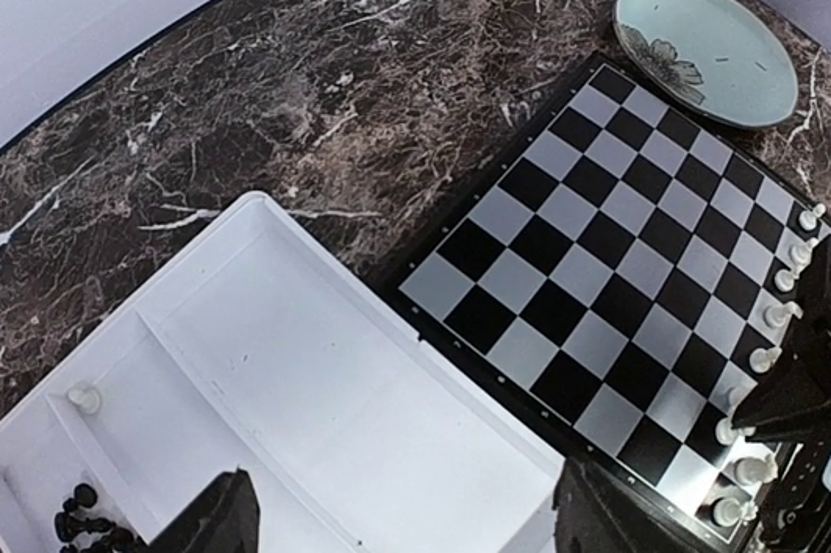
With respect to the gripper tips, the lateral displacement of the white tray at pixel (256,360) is 8.5 centimetres to the left.
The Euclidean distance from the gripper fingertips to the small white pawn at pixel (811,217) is 39.6 centimetres.
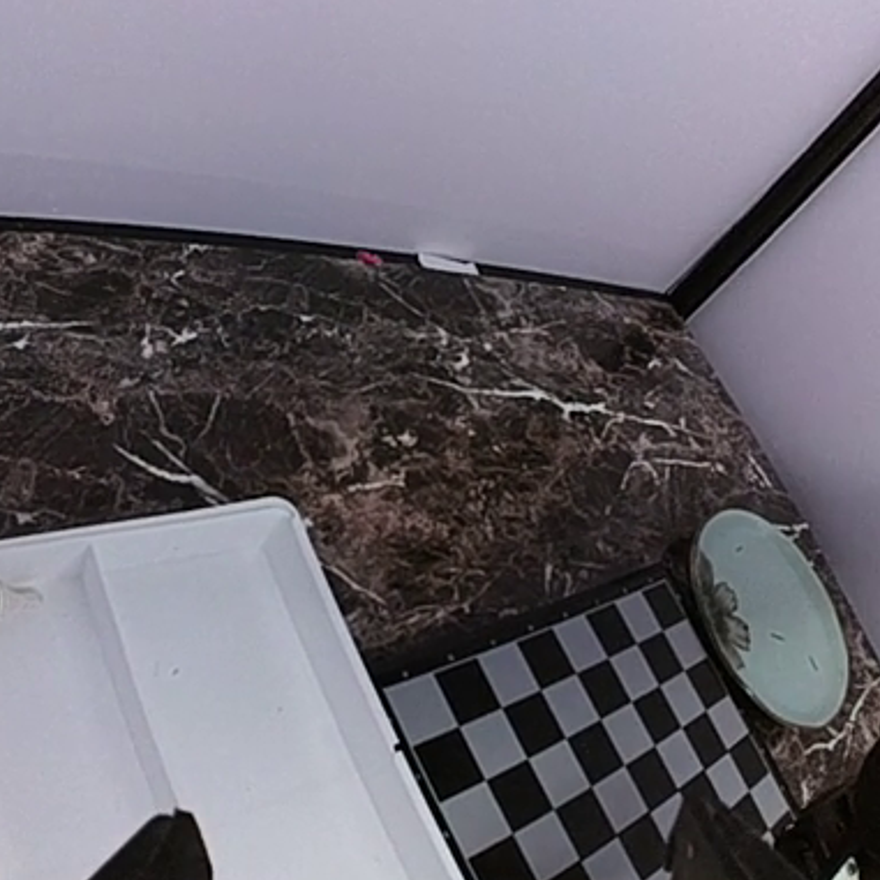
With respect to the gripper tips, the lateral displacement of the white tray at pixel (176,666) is 11.8 centimetres to the left.
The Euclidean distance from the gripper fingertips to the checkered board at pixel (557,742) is 35.0 centimetres.
